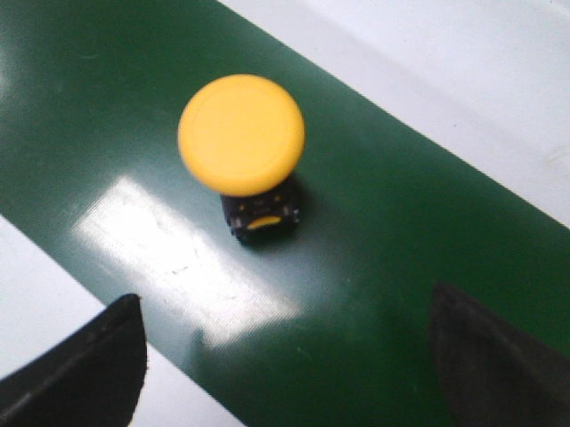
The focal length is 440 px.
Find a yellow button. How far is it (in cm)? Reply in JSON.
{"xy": [240, 128], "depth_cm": 12.8}
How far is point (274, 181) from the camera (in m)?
0.129
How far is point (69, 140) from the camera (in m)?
0.212
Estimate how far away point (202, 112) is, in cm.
13.0
